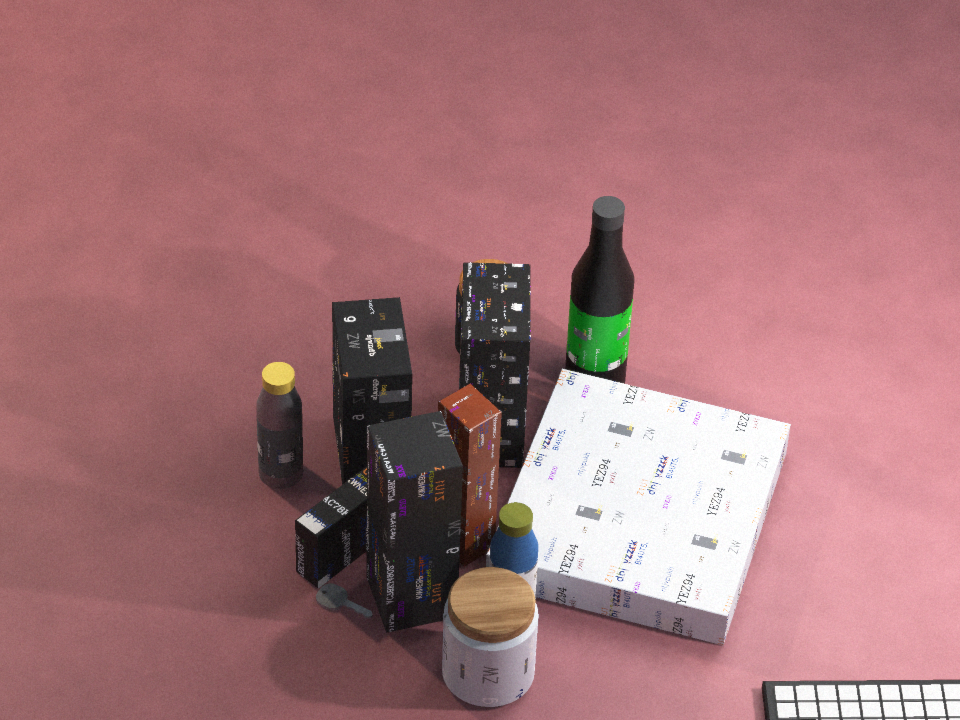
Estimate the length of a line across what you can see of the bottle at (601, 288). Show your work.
True size ≈ 5.9 cm
Edges: (571, 286), (633, 291)
Apparent size = √((633 - 571)² + (291 - 286)²) = 62 px
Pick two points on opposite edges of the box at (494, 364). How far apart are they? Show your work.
True size ≈ 6.3 cm
Edges: (460, 363), (528, 366)
Apparent size = √((528 - 460)² + (366 - 363)²) = 68 px
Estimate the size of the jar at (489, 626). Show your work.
True size ≈ 12.6 cm
Edges: (487, 706), (492, 567)
Apparent size = √((492 - 487)² + (706 - 567)²) = 139 px
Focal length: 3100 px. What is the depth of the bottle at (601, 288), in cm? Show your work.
Distance from the camera = focal length × true size / apparent size = 3100 × 5.9 / 62 = 295.0 cm
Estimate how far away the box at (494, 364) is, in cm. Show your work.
Distance from the camera = focal length × true size / apparent size = 3100 × 6.3 / 68 = 287.2 cm
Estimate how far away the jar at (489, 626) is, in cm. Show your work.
Distance from the camera = focal length × true size / apparent size = 3100 × 12.6 / 139 = 281.0 cm
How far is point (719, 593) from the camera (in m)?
2.81
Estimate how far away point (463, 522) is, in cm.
283.4
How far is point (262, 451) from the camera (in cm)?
290.9
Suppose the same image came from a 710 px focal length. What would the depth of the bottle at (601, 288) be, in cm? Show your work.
Distance from the camera = focal length × true size / apparent size = 710 × 5.9 / 62 = 67.6 cm
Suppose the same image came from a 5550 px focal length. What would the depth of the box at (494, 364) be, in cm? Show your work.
Distance from the camera = focal length × true size / apparent size = 5550 × 6.3 / 68 = 514.2 cm
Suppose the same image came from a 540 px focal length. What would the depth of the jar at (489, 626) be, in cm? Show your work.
Distance from the camera = focal length × true size / apparent size = 540 × 12.6 / 139 = 48.9 cm
